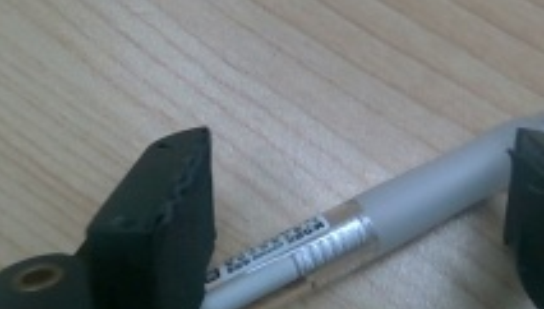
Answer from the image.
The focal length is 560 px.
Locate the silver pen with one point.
[386, 215]

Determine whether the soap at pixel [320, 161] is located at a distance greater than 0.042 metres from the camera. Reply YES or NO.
Can't see any soap.

